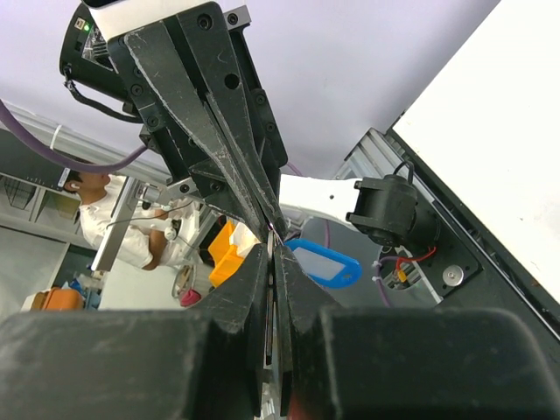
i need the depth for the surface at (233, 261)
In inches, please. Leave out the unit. 37.4
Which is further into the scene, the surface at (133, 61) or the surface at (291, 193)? surface at (291, 193)
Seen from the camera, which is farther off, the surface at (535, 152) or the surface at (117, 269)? surface at (117, 269)
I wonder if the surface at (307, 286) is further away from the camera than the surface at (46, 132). no
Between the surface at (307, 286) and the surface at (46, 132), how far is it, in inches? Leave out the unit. 25.6
